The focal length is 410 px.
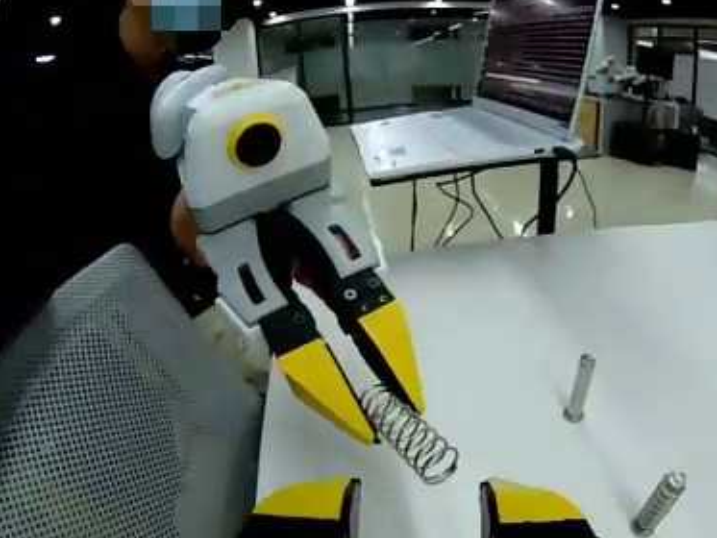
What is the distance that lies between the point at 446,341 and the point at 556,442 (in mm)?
149

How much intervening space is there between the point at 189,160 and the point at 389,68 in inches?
247.31

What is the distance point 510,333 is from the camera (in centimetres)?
36.6

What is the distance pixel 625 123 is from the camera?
399.2 cm

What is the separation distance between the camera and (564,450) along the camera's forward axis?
237 mm

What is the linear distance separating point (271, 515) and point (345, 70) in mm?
6515

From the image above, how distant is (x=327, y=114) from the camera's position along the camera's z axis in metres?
6.12

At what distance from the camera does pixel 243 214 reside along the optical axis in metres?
0.20

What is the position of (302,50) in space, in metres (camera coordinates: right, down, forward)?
(-0.958, -3.425, 5.729)

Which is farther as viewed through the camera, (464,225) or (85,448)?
(464,225)

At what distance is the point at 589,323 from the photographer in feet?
1.18

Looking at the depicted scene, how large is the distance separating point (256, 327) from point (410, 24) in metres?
6.42

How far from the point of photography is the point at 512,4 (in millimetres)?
551

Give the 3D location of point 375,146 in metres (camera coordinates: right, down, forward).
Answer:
(0.020, -0.165, 0.535)

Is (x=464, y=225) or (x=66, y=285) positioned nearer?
(x=66, y=285)

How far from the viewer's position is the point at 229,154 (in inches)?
6.93

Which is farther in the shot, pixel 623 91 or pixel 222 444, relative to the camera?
pixel 623 91

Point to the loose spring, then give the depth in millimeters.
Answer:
(416, 437), 138 millimeters
